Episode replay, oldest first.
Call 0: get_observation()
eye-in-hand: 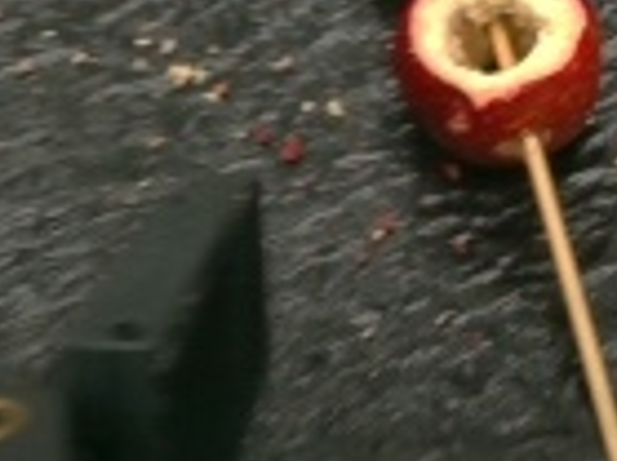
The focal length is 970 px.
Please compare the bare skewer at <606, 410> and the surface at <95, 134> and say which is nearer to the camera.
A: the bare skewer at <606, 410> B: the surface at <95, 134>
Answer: A
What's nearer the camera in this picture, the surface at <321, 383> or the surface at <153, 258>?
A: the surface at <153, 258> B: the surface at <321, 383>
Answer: A
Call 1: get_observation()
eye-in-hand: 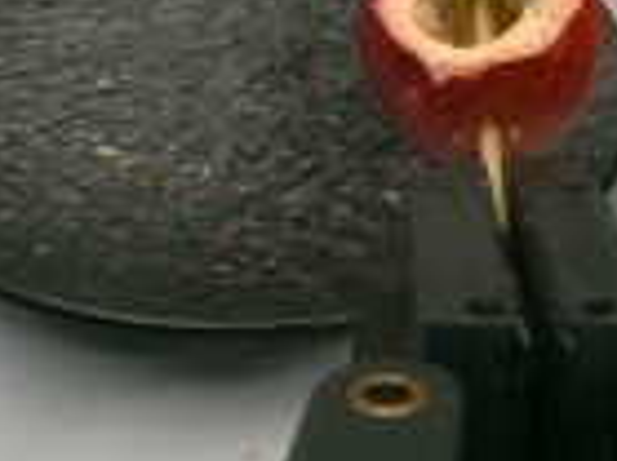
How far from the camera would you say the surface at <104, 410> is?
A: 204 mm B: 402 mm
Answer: A
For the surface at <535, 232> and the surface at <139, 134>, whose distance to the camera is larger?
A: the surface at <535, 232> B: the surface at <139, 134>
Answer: B
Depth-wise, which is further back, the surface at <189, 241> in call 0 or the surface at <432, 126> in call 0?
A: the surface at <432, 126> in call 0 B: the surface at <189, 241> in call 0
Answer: A
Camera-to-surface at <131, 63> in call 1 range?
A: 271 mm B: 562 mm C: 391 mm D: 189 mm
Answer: A
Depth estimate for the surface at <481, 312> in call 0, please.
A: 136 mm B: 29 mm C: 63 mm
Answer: A
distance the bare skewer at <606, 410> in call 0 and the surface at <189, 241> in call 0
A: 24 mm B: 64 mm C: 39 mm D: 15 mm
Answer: B
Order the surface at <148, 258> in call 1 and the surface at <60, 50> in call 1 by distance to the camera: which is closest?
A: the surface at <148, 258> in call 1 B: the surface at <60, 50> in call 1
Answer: A
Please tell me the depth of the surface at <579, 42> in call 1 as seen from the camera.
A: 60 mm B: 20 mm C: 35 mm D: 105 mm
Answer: D
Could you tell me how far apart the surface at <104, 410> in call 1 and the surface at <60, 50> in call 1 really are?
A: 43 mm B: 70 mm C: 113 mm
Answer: C
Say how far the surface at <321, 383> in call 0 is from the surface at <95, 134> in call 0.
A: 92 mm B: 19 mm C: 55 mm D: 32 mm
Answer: C
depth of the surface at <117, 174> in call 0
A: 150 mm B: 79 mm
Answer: A
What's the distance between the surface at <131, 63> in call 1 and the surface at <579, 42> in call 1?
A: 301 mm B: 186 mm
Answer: B
